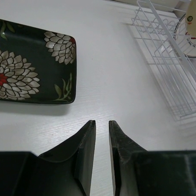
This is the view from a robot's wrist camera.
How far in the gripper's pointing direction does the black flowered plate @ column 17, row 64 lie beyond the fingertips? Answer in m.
0.189 metres
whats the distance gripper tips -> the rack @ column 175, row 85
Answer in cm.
42.7 centimetres
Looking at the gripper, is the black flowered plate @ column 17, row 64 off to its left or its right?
left
